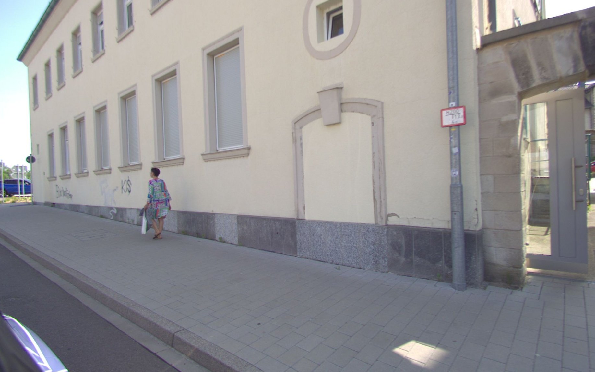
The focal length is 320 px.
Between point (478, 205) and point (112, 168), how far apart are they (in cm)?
1104

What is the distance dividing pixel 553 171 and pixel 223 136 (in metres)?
5.73

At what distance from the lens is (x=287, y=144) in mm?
5569

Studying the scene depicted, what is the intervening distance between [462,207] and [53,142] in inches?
758

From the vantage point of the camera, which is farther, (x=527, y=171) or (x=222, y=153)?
(x=222, y=153)

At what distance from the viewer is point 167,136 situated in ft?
28.6

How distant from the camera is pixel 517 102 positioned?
11.8 ft

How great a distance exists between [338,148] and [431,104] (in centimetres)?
141

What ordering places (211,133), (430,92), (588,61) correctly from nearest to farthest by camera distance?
(588,61)
(430,92)
(211,133)

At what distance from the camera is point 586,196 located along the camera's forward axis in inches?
152

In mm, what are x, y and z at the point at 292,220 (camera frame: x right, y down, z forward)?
(-79, 577, 5540)

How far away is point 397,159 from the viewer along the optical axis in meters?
4.31

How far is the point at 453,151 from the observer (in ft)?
12.7

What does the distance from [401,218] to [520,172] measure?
1390 millimetres

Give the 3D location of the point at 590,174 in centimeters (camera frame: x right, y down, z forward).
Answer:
(340, -14, 383)

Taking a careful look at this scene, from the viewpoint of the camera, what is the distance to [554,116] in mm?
4021

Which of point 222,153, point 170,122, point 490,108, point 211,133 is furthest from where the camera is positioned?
point 170,122

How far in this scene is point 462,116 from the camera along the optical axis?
3601 millimetres

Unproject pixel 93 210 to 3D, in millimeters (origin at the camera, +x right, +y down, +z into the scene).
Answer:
(-7771, 888, 12164)

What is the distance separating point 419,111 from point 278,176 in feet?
8.53

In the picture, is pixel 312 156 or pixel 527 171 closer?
pixel 527 171

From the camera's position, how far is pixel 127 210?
10038mm

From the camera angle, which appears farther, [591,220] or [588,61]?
[591,220]
